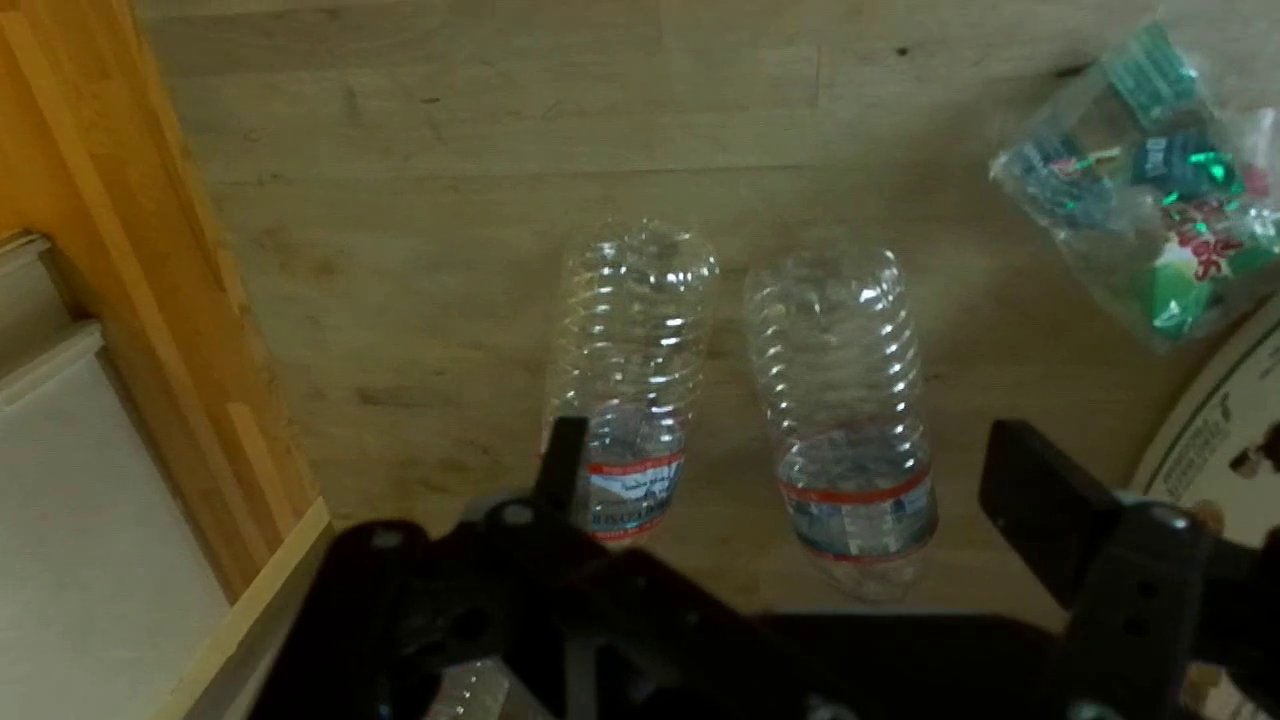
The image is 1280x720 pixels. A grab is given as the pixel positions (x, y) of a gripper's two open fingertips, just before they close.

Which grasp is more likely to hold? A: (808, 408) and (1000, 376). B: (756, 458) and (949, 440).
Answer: B

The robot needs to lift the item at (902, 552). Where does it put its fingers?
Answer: [[768, 482], [942, 462]]

